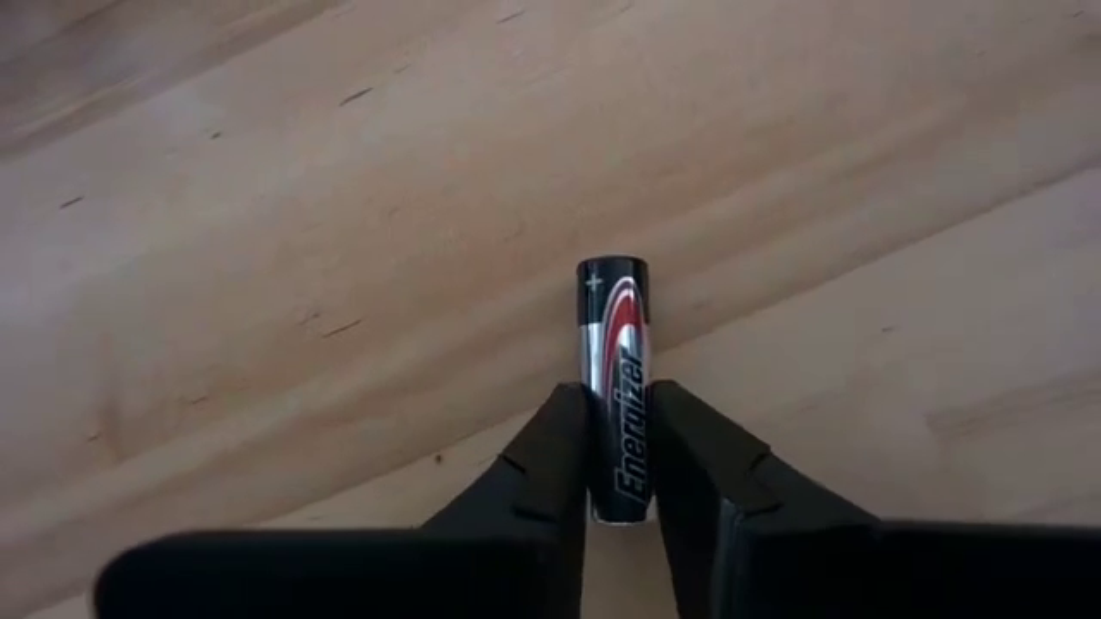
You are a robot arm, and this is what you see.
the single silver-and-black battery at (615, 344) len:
2 inches
